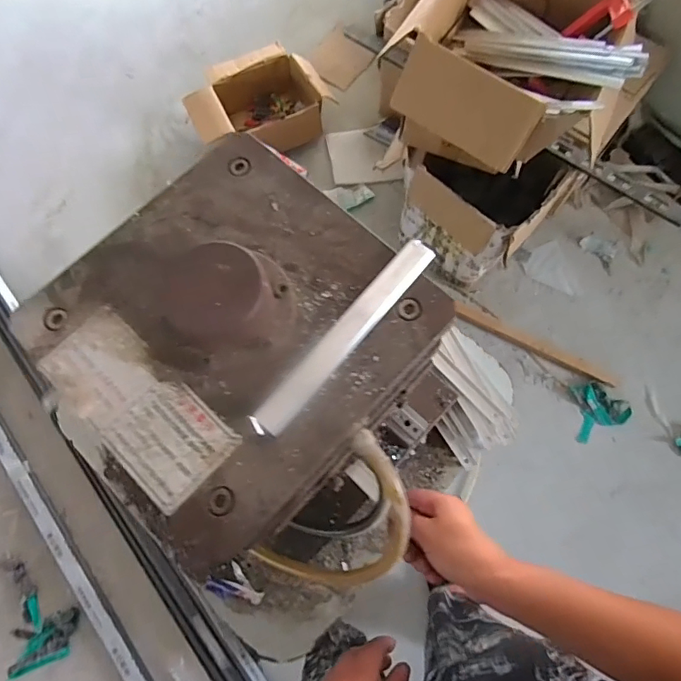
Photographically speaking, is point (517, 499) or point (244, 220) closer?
point (244, 220)

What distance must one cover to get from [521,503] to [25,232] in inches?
70.01

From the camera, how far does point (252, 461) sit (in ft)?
0.973

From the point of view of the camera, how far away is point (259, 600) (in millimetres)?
512

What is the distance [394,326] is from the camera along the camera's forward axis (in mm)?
322

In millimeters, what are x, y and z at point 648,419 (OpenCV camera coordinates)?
(921, 235, 1455)

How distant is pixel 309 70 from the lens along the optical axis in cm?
170.0

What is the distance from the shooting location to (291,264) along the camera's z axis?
0.338m

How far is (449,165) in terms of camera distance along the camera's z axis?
1.442 meters

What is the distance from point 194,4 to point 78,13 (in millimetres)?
487

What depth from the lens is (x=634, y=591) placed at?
129.5 centimetres

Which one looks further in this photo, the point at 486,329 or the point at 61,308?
the point at 486,329

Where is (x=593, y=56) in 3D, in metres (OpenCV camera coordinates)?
(0.505, -0.567, 0.972)

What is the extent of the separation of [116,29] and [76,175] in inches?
29.92

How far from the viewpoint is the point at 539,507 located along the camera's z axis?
1.375m

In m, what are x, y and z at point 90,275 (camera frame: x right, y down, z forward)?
(-0.176, -0.045, 0.342)

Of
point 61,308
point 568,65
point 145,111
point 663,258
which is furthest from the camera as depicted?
point 145,111

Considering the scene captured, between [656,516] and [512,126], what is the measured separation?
3.659ft

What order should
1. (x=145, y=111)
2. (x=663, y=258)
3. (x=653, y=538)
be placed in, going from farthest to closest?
(x=145, y=111), (x=663, y=258), (x=653, y=538)

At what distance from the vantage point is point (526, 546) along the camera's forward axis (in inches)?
53.65

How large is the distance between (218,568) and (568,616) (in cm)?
34.5

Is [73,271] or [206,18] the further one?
[206,18]

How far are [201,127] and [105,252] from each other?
1.482 m
